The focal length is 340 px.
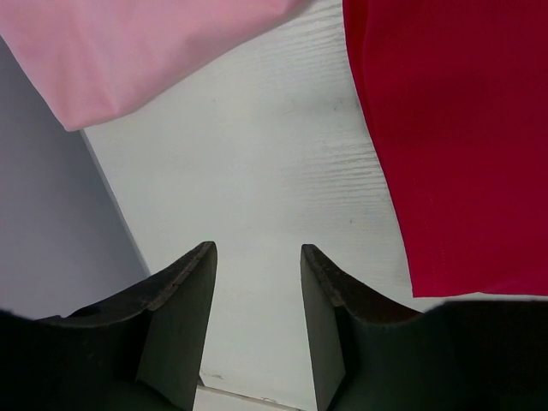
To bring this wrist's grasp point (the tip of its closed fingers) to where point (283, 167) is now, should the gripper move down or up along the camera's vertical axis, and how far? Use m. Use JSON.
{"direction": "up", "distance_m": 0.048}

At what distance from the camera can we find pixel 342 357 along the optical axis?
0.070m

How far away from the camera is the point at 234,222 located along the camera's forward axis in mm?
280

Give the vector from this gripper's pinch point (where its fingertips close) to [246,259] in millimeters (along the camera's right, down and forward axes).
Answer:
(-16, 26, 147)

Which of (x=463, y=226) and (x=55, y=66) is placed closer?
(x=463, y=226)

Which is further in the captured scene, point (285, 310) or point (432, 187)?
point (285, 310)

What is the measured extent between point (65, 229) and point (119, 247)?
2.16 inches

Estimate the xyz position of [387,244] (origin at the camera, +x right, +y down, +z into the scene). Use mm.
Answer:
(82, 24, 234)

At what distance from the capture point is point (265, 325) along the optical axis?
329mm

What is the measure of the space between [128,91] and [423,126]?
0.635 feet

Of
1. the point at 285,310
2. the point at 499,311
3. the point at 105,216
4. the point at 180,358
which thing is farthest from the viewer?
the point at 105,216

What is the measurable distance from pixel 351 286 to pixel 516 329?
6.1cm

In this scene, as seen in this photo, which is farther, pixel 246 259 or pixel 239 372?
pixel 239 372

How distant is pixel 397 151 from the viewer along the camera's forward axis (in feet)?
0.642

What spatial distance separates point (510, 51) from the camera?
5.91 inches

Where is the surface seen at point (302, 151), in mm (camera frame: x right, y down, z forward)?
(22, -40, 226)

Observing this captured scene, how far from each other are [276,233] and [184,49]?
14.6 centimetres

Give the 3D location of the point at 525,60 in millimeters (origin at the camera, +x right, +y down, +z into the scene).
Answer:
(115, -68, 150)

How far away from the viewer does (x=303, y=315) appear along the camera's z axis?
300mm

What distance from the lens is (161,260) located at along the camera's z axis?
0.345 metres

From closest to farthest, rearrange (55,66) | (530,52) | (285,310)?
(530,52) → (55,66) → (285,310)

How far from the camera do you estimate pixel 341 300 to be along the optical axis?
8.3 centimetres

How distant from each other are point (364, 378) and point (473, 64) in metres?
0.161

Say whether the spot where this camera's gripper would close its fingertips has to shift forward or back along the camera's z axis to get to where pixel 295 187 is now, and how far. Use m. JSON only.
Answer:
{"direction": "forward", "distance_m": 0.092}

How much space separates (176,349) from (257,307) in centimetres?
23.4

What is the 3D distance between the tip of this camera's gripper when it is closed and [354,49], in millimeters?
116

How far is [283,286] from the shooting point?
0.293 metres
